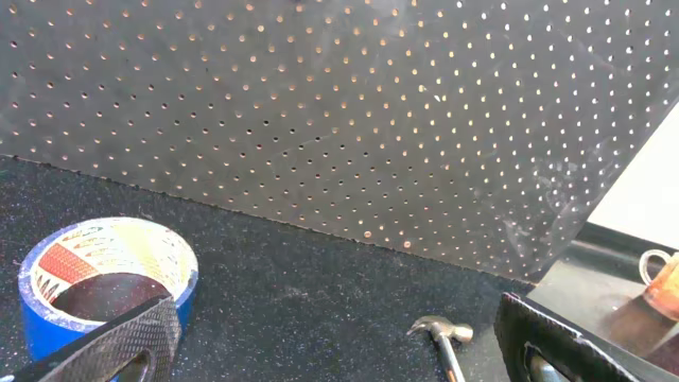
depth excess of point [497, 197] over the pegboard at [317, 126]: 5.9 cm
nearer to lens (point [466, 349] / the blue tape roll at [106, 278]): the blue tape roll at [106, 278]
depth gap the hammer at [440, 331] vs point [90, 317]: 8.3 cm
